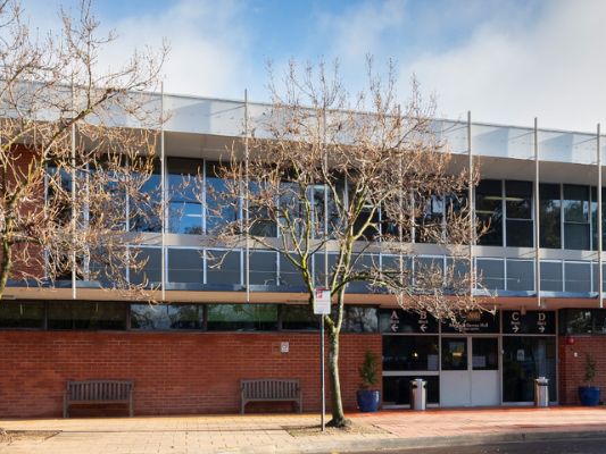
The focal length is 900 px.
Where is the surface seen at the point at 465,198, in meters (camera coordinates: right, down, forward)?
(3.98, -0.71, 21.93)

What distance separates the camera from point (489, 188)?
22.5 m

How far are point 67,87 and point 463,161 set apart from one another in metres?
8.81

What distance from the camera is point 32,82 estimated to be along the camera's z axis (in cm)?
1574

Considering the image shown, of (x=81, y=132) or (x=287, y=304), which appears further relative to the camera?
(x=287, y=304)

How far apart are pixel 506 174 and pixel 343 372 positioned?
627 cm

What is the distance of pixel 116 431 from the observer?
54.7 feet

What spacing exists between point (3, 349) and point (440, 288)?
9331 mm

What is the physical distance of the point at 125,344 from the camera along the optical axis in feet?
65.9

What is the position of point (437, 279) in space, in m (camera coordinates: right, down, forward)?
(2.50, 0.99, 16.76)

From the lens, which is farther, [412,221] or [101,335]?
[101,335]

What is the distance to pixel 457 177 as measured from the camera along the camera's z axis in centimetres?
2156

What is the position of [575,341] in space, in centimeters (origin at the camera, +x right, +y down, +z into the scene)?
(688, 289, 2230)

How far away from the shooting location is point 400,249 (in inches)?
696

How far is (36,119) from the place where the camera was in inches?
658

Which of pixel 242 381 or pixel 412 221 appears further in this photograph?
pixel 242 381

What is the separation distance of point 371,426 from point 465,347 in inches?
220

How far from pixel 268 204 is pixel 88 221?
10.3 feet

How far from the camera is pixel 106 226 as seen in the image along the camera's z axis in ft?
55.4

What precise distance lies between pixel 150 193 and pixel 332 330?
15.9ft

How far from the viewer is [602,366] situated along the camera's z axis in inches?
881
